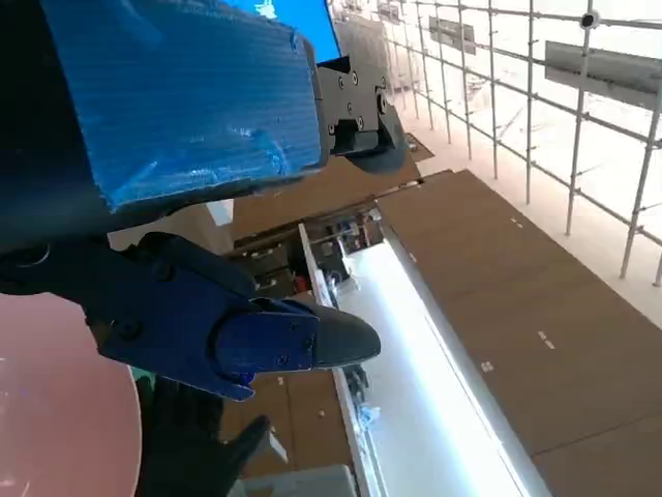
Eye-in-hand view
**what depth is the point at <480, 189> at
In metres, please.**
Estimated at 3.08 meters.

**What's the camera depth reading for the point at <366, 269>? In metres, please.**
Roughly 3.48 meters.

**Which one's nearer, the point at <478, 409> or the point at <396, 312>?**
The closer one is the point at <478, 409>.

